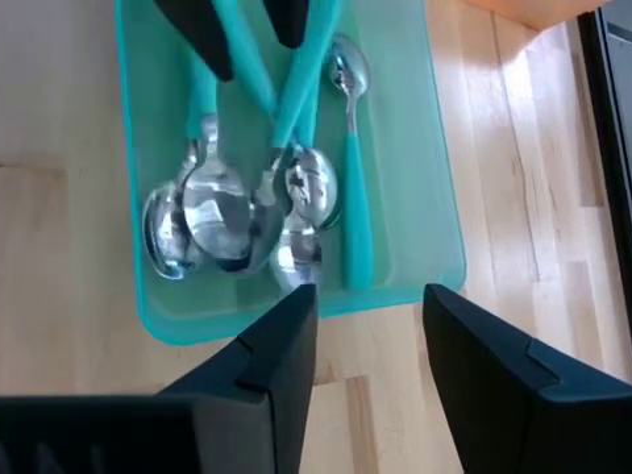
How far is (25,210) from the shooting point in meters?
0.23

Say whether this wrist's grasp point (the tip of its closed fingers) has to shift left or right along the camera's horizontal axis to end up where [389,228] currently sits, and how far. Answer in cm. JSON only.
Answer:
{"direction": "right", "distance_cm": 3.8}

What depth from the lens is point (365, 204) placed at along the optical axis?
0.30 m

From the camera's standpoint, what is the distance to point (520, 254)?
37.3 centimetres

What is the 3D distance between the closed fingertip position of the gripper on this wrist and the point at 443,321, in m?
0.02

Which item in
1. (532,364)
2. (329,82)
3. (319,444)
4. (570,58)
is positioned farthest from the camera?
(570,58)

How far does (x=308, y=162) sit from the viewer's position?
28.5 cm

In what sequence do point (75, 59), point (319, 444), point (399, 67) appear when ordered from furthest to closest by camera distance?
point (399, 67) → point (319, 444) → point (75, 59)

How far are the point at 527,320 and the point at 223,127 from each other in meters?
0.30

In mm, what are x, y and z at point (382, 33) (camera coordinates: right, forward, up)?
(54, 343, 165)

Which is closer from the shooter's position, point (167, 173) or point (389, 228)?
point (167, 173)

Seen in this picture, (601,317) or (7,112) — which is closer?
(7,112)

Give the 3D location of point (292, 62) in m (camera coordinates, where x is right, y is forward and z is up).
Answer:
(-0.015, 0.286, 0.116)

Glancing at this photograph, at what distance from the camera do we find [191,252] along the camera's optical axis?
0.24m

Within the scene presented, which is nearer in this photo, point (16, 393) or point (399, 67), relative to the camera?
point (16, 393)

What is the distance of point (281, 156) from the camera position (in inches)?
10.95

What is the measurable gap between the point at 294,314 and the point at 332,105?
0.25 metres

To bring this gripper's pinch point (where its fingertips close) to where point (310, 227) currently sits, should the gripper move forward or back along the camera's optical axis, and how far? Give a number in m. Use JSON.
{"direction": "forward", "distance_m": 0.175}

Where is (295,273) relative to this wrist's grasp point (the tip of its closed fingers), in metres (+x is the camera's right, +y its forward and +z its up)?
(-0.029, 0.157, -0.004)

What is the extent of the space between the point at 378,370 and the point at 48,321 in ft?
0.66

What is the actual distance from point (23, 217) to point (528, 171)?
0.39 meters

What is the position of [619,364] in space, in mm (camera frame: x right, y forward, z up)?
(304, 408, -127)

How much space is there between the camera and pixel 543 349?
68 millimetres

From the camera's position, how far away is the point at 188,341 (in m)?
0.25

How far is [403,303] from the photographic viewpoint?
12.41 inches

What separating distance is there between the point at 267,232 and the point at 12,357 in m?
0.14

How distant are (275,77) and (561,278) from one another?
31.4 centimetres
